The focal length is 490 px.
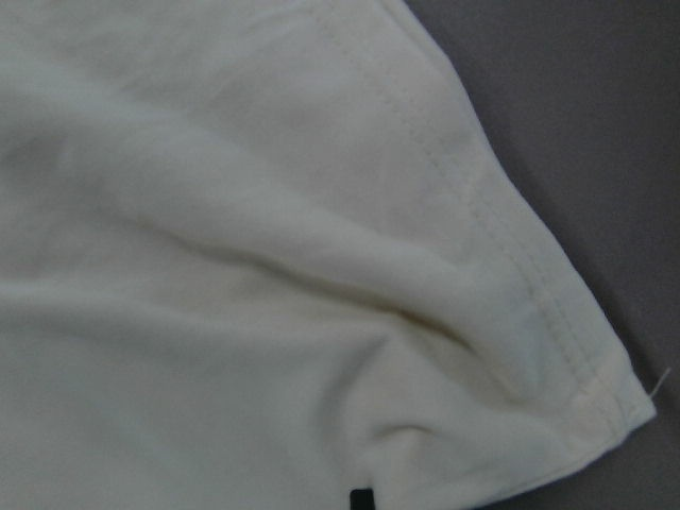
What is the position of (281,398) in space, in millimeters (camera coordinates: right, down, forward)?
(-18, 44, 150)

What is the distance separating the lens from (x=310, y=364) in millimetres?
148

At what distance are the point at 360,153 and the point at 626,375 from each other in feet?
0.337

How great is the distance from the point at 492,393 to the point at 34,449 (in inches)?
5.75

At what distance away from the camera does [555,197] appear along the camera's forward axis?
155mm

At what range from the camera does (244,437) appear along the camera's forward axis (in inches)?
6.01

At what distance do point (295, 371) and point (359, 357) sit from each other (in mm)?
20

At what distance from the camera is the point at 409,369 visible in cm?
14.7

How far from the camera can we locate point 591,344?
0.145 metres

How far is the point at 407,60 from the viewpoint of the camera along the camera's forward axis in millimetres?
149

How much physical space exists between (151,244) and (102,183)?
0.025 metres

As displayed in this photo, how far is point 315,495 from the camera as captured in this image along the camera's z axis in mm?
151

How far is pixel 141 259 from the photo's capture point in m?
0.155

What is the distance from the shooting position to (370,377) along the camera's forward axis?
0.148 meters

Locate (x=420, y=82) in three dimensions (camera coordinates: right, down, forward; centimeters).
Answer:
(2.4, -5.2, 14.8)

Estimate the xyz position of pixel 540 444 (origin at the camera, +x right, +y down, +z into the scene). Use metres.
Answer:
(0.058, 0.056, 0.142)

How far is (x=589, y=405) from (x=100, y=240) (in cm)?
15.8

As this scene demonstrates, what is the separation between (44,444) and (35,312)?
0.142ft
